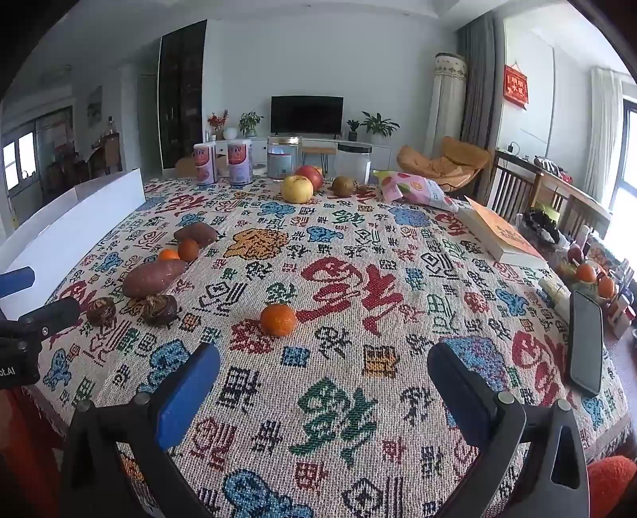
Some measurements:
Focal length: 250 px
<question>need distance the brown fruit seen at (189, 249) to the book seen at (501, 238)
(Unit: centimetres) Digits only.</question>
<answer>50.8</answer>
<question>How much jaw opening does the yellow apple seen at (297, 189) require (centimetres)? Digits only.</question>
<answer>6.5</answer>
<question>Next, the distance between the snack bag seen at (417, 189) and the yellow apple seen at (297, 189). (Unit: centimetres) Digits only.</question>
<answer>27.3</answer>
